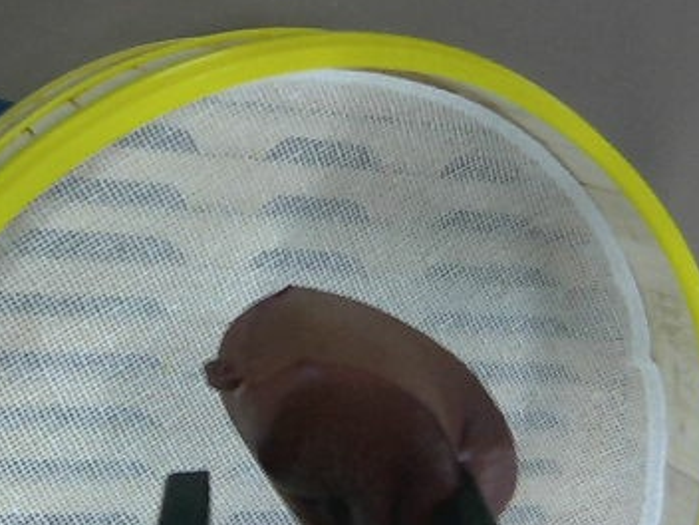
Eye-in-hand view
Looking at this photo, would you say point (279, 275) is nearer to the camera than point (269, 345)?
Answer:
nope
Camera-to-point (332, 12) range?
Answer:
roughly 0.318 meters
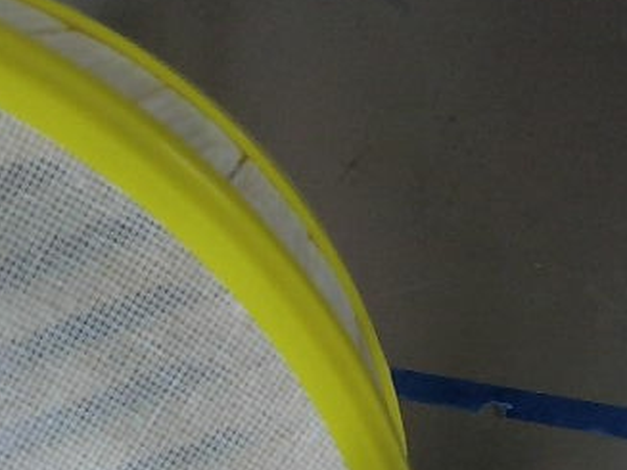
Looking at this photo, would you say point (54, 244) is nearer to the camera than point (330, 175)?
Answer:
yep
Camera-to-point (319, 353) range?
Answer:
roughly 0.129 meters
